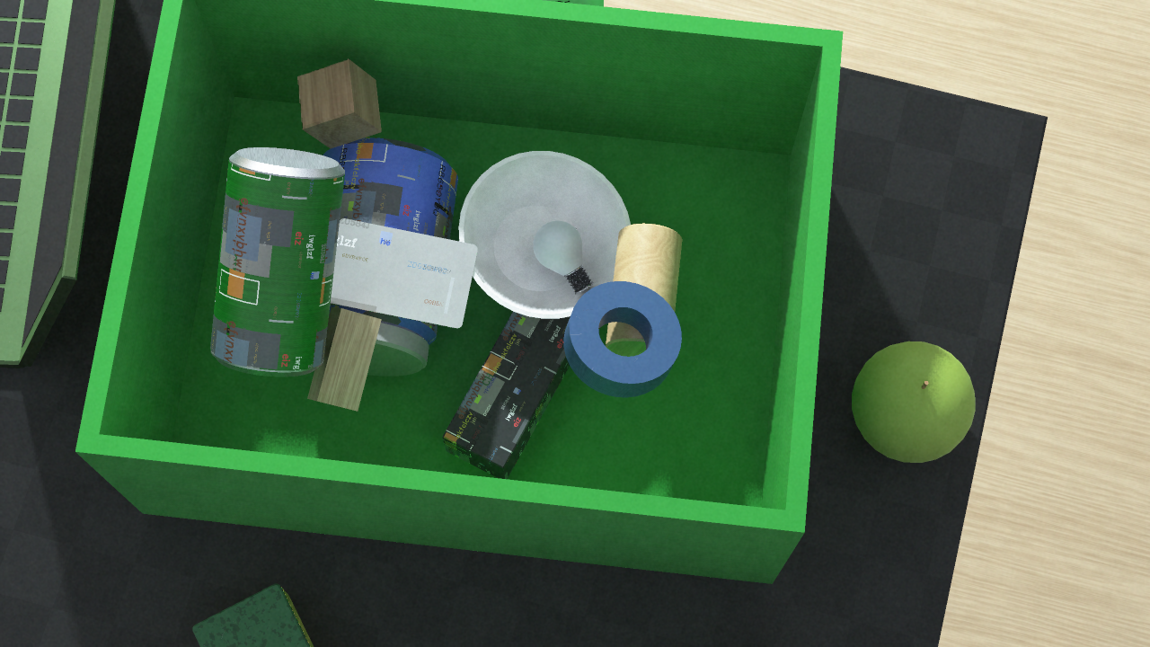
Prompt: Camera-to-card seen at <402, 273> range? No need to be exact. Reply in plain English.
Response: Roughly 114 cm from the viewpoint.

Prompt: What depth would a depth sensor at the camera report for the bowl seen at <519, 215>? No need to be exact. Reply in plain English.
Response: 119 cm or so.

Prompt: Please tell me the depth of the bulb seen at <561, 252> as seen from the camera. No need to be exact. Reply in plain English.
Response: The bulb seen at <561, 252> sits about 115 cm away.

